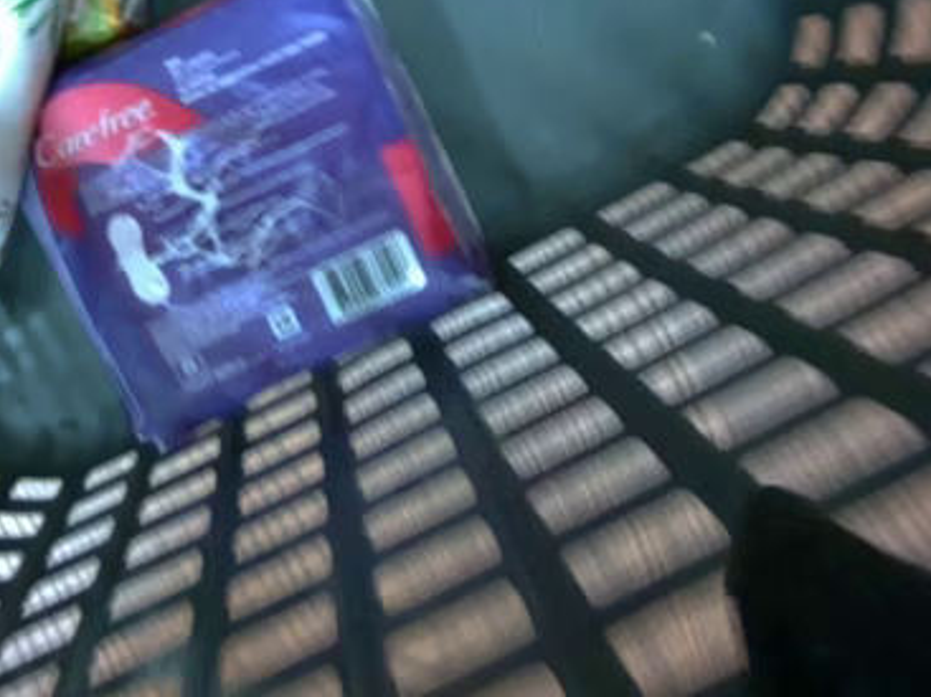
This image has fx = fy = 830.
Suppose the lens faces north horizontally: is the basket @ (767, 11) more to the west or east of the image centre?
East

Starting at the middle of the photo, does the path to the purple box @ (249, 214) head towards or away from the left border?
Towards

